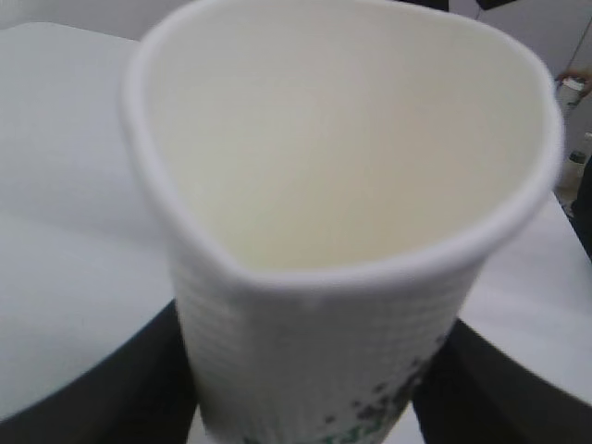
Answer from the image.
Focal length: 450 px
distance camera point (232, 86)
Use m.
0.108 m

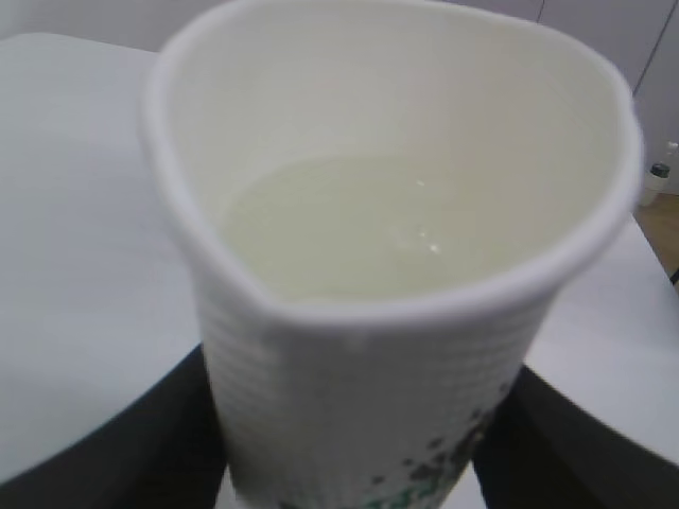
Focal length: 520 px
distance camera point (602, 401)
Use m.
0.208 m

